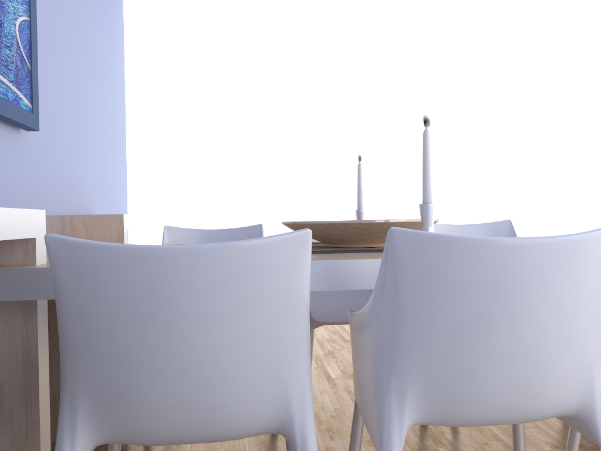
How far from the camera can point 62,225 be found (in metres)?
1.93

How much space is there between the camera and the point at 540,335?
0.91m

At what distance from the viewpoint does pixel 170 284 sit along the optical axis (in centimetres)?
82

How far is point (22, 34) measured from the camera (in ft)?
6.59

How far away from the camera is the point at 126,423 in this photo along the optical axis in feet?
2.89

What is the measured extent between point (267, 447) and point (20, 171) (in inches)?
57.9

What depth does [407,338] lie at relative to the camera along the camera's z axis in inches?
36.6

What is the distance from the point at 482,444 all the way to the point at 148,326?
148 centimetres

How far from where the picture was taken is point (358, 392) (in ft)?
3.82

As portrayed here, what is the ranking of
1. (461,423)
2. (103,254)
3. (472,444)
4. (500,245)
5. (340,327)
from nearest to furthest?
(103,254)
(500,245)
(461,423)
(472,444)
(340,327)

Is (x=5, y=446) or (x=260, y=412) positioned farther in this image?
(x=5, y=446)

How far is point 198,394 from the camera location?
0.87 metres

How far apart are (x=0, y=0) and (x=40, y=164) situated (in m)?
0.74

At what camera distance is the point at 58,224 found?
1924mm

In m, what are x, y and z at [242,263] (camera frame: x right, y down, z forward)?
(-0.09, 0.06, 0.84)

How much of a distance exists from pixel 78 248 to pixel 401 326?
1.84 feet

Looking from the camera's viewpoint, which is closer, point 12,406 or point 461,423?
point 461,423

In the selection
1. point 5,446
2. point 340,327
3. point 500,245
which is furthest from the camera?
point 340,327

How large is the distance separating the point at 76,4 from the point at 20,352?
241 cm

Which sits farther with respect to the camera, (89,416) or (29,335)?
(29,335)

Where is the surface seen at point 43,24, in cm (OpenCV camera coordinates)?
(-119, -93, 241)

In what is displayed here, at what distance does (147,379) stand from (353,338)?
0.52 m

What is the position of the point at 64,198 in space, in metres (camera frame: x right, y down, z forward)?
(-1.20, -0.14, 2.65)
